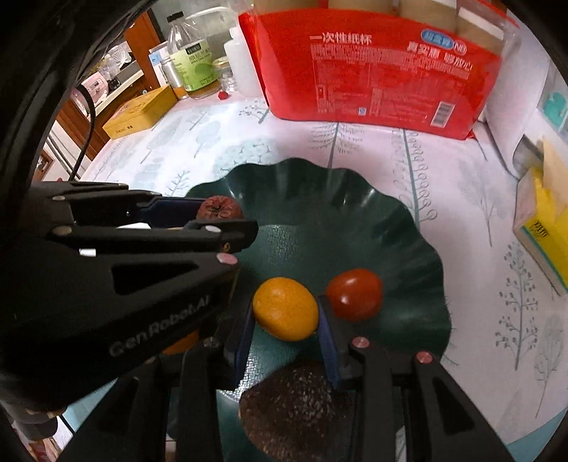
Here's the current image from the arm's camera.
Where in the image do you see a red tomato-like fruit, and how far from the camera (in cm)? x=355, y=294, 11.7 cm
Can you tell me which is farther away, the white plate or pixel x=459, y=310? not in this picture
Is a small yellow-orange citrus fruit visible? yep
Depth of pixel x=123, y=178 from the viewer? about 26.2 cm
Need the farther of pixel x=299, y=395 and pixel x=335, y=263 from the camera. pixel x=335, y=263
